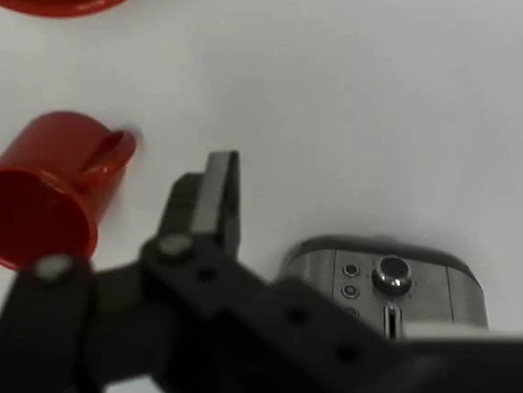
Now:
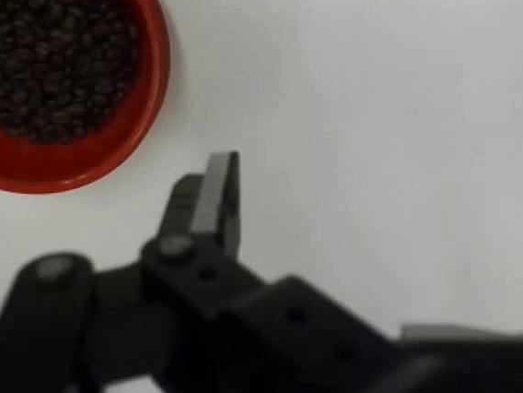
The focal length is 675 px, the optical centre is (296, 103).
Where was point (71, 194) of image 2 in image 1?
[85, 20]
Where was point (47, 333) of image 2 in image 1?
on the gripper
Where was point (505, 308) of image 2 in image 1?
[515, 178]
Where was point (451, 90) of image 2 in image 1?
out of view
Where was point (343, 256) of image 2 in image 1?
[357, 113]
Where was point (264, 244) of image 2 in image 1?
[278, 95]
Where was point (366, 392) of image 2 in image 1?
on the gripper
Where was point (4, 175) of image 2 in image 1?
out of view
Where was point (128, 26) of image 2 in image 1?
out of view
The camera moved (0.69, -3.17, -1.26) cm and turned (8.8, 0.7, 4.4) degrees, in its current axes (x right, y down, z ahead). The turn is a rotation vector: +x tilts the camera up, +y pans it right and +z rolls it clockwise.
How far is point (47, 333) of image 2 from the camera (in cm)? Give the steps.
In image 1: it moves with the camera, so can't triangulate
Depth by eye ≈ 9.4 cm
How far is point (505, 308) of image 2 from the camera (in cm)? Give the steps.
In image 1: (515, 178)
Lens distortion: small
Without the rotation = (515, 178) rotated by (-8.8, -0.7, -4.4) degrees = (521, 268)
Shift in y = 268 - 308 = -40 px
Pixels from centre = 268 - 103 = 165 px
Depth = (focal length · move down - pixels from centre · move ahead) / shift = (675 · (-3.17) - 165 · (-1.26)) / (-40) = (-2139.75 - (-207.9)) / (-40) = -1931.85 / (-40) = 48.3 cm
